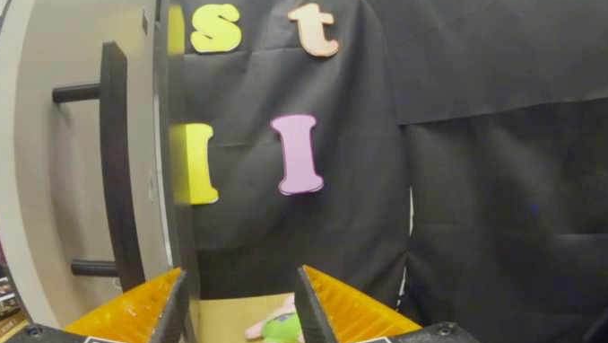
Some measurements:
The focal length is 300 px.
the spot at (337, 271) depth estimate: 43.2 inches
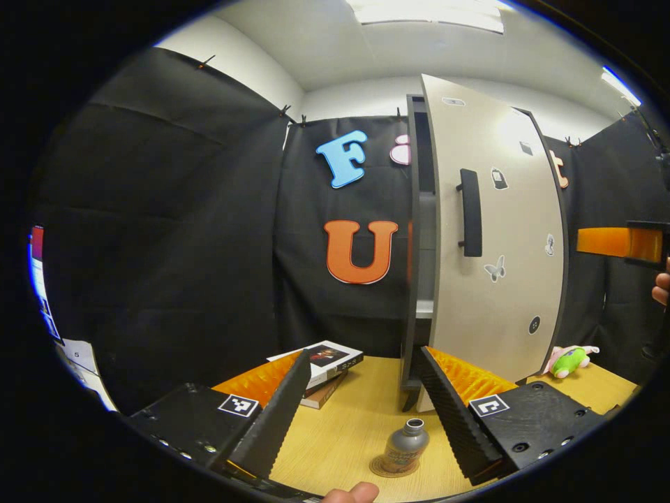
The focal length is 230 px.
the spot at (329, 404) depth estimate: 18.6 inches
